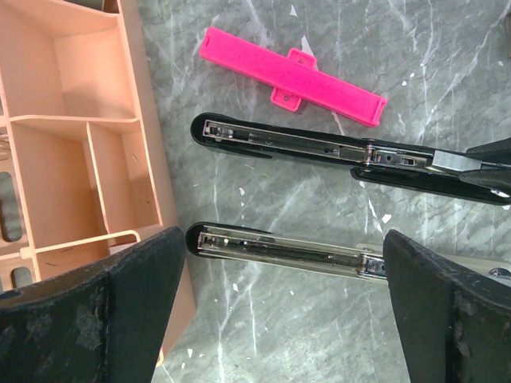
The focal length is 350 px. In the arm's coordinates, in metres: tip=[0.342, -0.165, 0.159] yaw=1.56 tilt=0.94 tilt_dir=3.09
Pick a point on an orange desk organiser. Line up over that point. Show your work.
Orange desk organiser: pixel (70, 137)
Going straight down, the gripper lands at: (279, 223)
Error right in the image ~ -0.157 m
Error up in the image ~ 0.063 m
Image right, in the arm's axes = (cos(yaw), sin(yaw)) = (cos(1.56), sin(1.56)) = (0.011, 1.000)
Image up, in the arm's axes = (-sin(yaw), cos(yaw)) = (-1.000, 0.011)
Move = error right * image right + error up * image up = -0.157 * (0.011, 1.000) + 0.063 * (-1.000, 0.011) = (-0.065, -0.156) m
Target = tip + move = (0.342, -0.165) + (-0.065, -0.156) = (0.277, -0.321) m
Distance to move = sqrt((-0.065)**2 + (-0.156)**2) = 0.169 m
Lined up before moving (within 0.02 m)? 0.169 >= 0.02, so no
